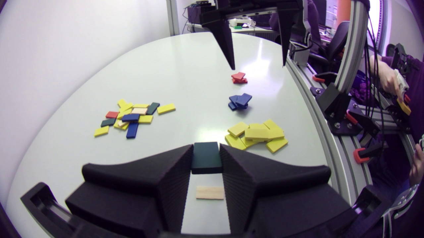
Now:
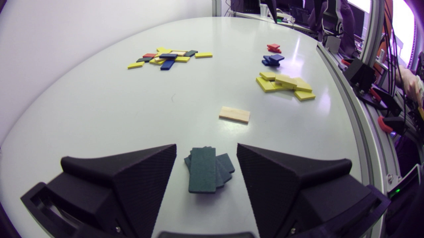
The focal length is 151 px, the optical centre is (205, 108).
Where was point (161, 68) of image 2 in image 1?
[127, 136]
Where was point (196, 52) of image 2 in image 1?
[158, 105]
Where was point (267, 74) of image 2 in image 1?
[235, 129]
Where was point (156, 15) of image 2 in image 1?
[113, 46]
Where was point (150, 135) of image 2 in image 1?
hidden
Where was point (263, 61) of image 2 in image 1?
[229, 105]
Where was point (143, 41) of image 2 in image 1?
[103, 87]
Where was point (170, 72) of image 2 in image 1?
[137, 140]
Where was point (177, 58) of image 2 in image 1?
[139, 119]
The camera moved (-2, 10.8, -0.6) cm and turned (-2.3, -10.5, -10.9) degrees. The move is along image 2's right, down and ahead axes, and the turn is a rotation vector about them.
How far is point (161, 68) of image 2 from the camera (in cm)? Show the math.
Same point in image 1: (127, 136)
Lens distortion: too large to triangulate
Depth ≈ 31.2 cm
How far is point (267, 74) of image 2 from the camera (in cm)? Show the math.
Same point in image 1: (235, 129)
Lens distortion: too large to triangulate
Depth ≈ 26.7 cm
